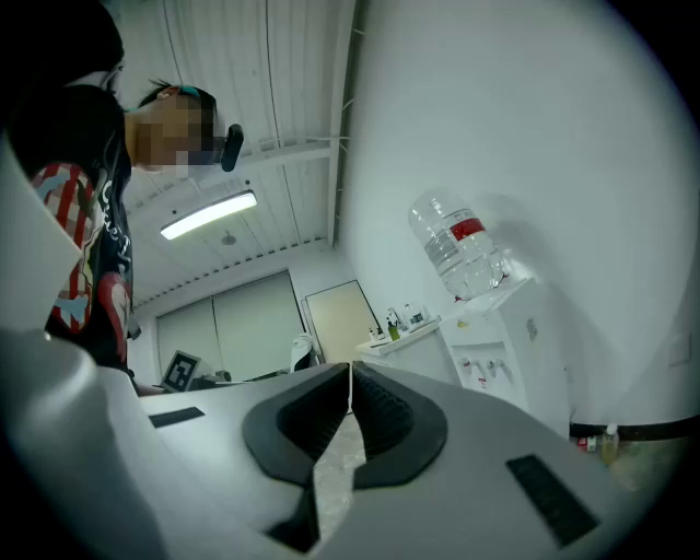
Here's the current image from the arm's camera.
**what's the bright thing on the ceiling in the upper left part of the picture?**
a light fixture

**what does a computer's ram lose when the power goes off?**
the data stored in it

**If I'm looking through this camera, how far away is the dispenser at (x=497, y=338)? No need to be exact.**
0.3 m

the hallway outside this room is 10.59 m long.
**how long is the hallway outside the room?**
the hallway is 10.59 m long.

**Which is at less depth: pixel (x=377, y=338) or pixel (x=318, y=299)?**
Pixel (x=377, y=338)

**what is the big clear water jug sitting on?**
a white water dispenser

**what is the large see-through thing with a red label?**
it's a big plastic water jug.

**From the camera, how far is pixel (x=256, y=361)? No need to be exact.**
2.4 m

